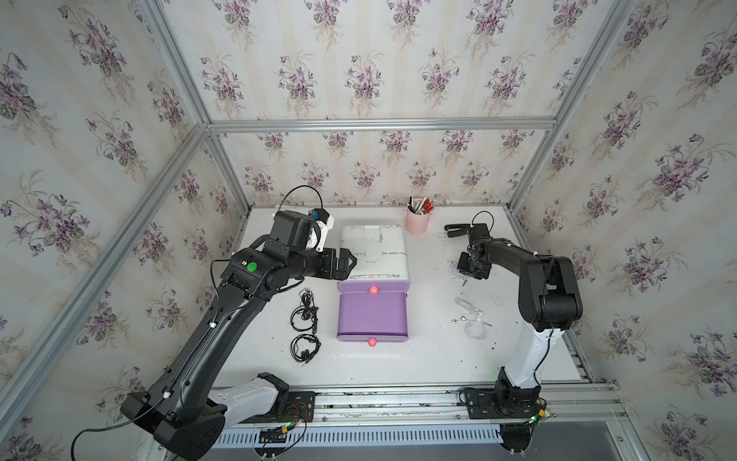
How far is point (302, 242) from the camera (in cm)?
50.6
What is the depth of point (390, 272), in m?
0.76
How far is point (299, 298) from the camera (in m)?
0.94
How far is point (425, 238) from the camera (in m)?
1.13
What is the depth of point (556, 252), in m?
1.02
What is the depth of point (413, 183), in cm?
119.4
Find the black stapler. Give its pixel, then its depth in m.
(452, 230), 1.118 m
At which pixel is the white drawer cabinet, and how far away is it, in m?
(380, 252), 0.795 m
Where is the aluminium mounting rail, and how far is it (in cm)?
(408, 407), 75.8 cm
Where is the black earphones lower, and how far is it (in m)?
(302, 347), 0.851 m
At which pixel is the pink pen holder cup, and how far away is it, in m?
(418, 212), 1.044 m
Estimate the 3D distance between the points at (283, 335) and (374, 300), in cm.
30.1
